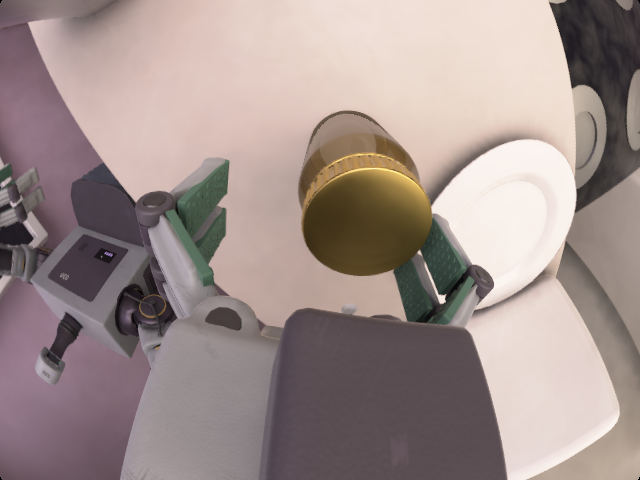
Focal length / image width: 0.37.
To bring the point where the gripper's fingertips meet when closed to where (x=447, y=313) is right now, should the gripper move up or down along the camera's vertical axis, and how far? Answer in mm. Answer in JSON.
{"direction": "down", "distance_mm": 34}

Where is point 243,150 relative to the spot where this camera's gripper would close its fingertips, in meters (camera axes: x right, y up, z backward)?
(-0.074, 0.075, -0.073)

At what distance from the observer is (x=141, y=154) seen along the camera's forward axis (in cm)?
20.5

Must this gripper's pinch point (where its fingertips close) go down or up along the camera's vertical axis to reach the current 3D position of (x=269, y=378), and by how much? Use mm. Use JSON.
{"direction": "down", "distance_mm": 36}

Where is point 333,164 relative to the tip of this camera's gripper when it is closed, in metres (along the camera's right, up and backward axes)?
(0.004, 0.023, 0.036)

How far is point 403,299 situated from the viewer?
0.135 m

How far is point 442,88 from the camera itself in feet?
0.537

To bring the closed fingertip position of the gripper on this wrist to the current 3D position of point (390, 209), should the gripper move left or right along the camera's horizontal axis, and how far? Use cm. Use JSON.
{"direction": "right", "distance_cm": 2.8}

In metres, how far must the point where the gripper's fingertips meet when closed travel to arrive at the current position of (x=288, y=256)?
0.163

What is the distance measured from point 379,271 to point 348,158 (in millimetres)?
58

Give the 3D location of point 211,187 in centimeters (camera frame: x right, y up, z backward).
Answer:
(-4.8, 2.3, -9.8)

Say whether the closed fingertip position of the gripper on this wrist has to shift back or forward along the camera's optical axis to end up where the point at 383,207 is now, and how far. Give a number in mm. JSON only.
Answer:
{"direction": "back", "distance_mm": 40}

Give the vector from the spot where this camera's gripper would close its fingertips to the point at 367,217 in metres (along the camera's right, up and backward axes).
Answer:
(0.018, -0.001, 0.036)

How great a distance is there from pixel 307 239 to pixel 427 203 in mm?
55

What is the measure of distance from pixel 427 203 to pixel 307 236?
5.4cm

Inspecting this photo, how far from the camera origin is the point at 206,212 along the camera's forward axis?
0.101 m

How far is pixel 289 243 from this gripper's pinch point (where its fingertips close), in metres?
0.147

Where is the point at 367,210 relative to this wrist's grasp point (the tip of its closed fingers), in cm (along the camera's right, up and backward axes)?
(1.8, 0.2, 3.8)

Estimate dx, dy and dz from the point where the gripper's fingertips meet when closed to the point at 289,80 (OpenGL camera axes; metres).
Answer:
(-0.027, 0.123, -0.034)

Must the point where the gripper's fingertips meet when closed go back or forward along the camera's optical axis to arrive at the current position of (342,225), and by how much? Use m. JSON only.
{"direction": "back", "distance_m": 0.033}
